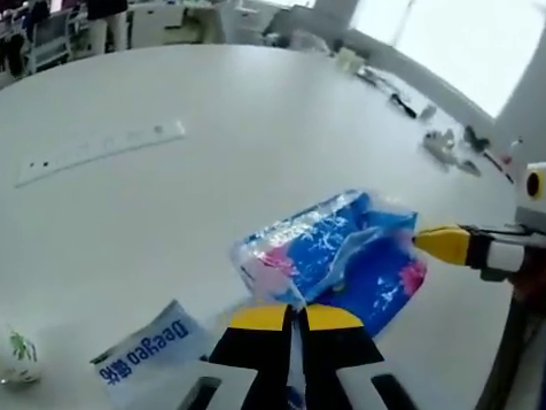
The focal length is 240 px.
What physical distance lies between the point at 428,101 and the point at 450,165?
0.931 meters

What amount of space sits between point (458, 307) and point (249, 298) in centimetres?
30.4

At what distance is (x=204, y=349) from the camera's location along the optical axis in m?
0.169

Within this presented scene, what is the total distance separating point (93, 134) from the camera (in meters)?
0.306

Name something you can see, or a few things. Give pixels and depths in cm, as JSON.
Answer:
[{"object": "white table", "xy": [182, 182], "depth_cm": 29.3}, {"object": "blue plastic bag", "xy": [338, 256], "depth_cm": 14.6}, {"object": "long pale ruler-like strip", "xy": [101, 149], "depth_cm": 29.1}]

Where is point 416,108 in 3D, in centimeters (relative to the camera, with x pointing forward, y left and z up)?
(91.1, -65.4, 44.2)

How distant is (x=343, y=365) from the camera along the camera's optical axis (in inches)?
2.54

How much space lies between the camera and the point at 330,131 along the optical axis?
1.573ft

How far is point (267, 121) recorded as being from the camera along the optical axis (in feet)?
1.453

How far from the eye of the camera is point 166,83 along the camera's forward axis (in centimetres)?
46.7

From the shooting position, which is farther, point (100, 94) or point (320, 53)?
point (320, 53)

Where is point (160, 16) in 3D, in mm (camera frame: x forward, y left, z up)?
(1891, 1303, 2077)

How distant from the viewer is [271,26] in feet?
6.625

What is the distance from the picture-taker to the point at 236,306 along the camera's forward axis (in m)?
0.211

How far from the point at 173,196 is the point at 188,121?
17.4cm

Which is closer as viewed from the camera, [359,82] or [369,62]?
[359,82]

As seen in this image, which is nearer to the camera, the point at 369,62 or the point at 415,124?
the point at 415,124

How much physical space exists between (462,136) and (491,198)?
1.911 feet
